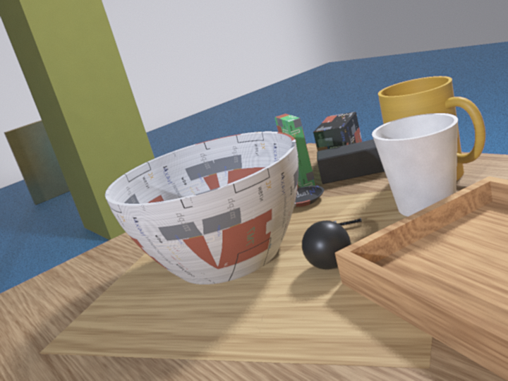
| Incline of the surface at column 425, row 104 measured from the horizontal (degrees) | 90° |
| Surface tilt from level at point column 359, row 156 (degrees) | 89° |
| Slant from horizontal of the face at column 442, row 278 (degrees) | 0° |
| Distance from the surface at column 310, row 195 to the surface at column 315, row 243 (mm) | 199 mm |
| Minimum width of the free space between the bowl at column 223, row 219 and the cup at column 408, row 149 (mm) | 75 mm |
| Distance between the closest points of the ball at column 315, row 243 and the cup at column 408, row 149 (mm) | 82 mm |
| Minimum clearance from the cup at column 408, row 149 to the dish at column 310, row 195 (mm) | 94 mm |
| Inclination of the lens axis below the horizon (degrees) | 19° |
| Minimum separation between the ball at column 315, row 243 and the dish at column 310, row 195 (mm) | 124 mm |
